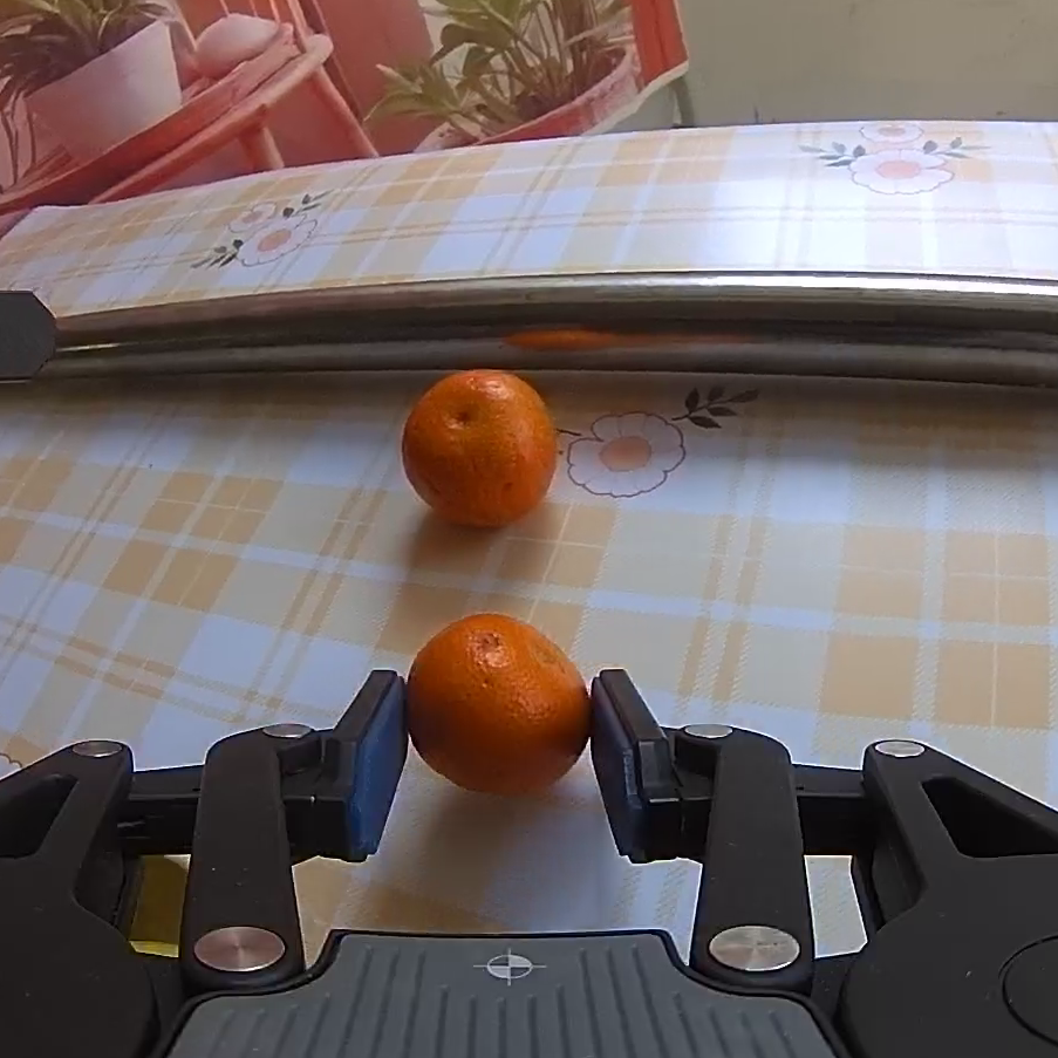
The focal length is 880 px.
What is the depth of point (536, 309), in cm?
24.0
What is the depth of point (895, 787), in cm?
7.9
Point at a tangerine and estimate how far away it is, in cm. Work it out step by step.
Pixel: (496, 702)
Opposite edges: (498, 614), (498, 793)
Size in pixels = 793 - 614 = 179 px
Actual size ≈ 2.9 cm
Depth = focal length · actual size / size in pixels = 880 · 2.9 / 179 = 14.3 cm
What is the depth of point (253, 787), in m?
0.082
